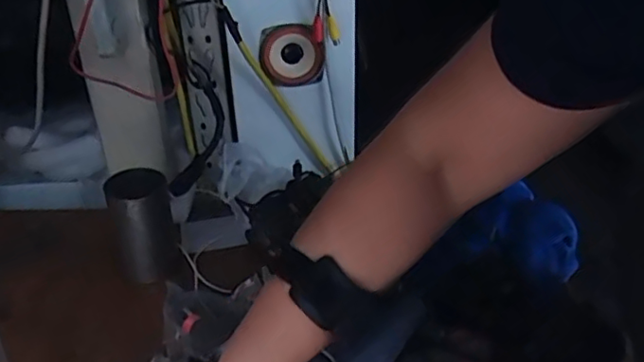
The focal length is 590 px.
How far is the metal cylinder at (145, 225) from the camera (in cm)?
66.5
